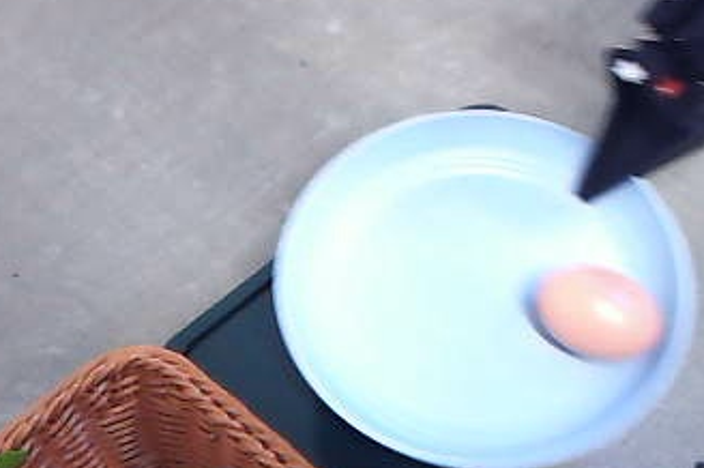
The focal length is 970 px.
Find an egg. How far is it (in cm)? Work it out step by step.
Pixel: (595, 312)
Edges: (536, 305), (662, 319)
Size in pixels = sqrt((662 - 536)^2 + (319 - 305)^2) = 127 px
Real size: about 6.5 cm
Depth = focal length * real size / size in pixels = 970 * 6.5 / 127 = 49.6 cm
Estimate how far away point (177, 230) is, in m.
0.589
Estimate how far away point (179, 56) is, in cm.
68.1
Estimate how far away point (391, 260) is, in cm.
54.4
